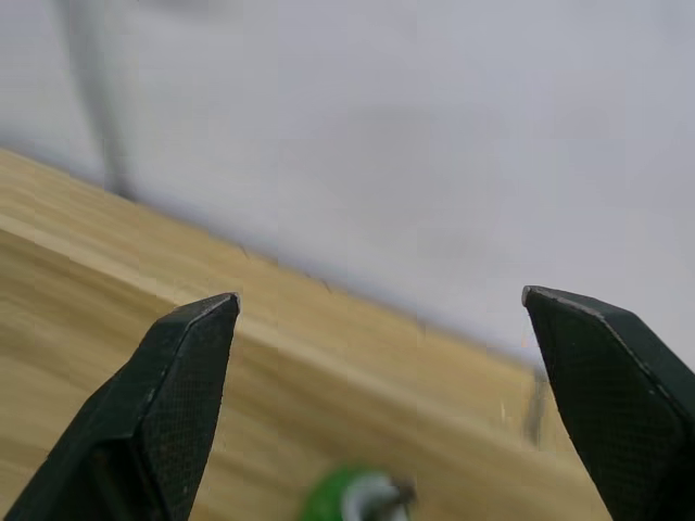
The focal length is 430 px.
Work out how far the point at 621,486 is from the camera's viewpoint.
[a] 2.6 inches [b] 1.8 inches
[a]
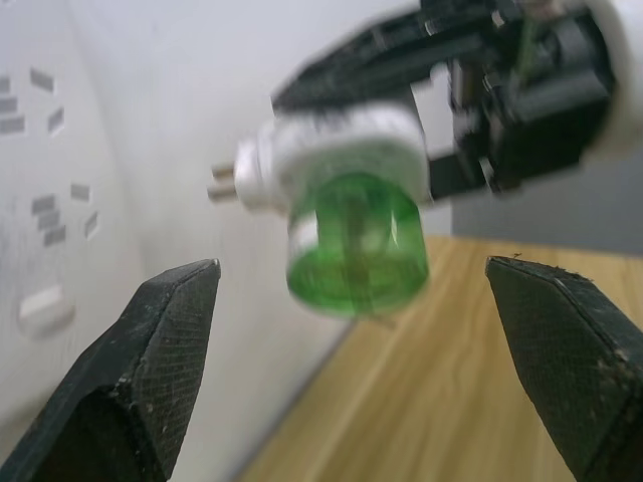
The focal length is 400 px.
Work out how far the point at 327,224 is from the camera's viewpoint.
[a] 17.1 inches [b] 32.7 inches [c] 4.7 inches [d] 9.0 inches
[c]
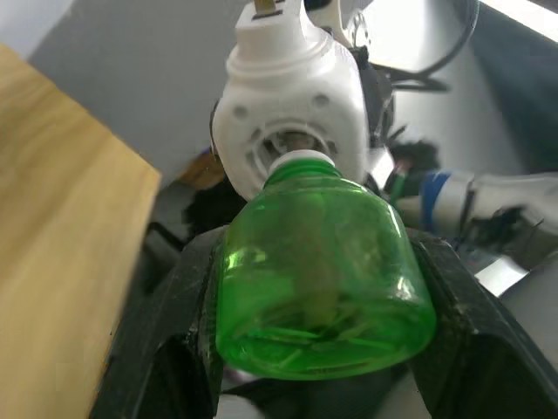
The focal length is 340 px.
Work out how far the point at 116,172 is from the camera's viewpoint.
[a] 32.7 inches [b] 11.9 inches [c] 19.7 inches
[c]
